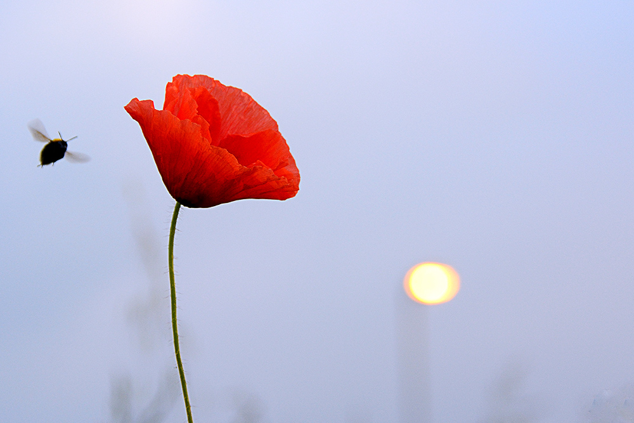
- What's the range from the camera to the red poppy flower (mm)?
- 333 mm.
- I'm curious how long the red poppy flower is. (Unit: mm)
- 70 mm.
